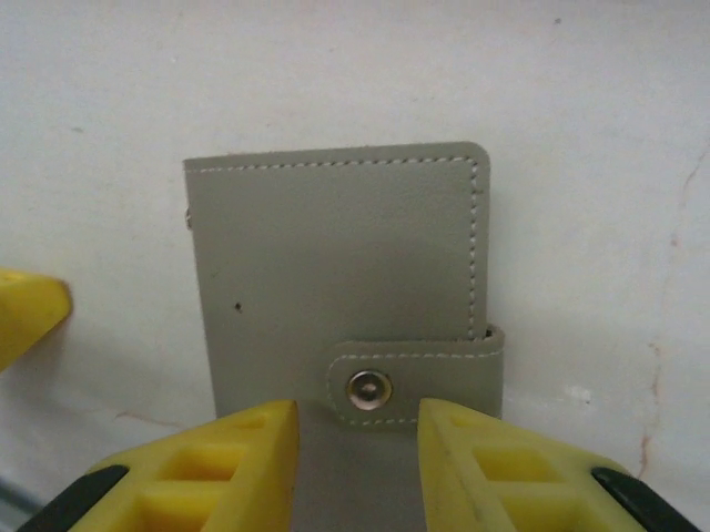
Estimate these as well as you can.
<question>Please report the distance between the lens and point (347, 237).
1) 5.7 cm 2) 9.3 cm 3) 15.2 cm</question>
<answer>2)</answer>
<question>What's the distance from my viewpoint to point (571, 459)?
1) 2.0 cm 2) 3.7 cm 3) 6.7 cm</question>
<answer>3)</answer>
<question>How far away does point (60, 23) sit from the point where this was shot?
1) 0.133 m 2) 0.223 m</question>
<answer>1)</answer>
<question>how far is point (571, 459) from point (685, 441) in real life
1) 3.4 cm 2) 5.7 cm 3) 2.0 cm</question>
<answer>2)</answer>
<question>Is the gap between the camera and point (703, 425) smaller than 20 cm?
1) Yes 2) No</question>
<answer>1)</answer>
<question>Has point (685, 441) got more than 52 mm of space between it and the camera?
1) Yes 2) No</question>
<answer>1)</answer>
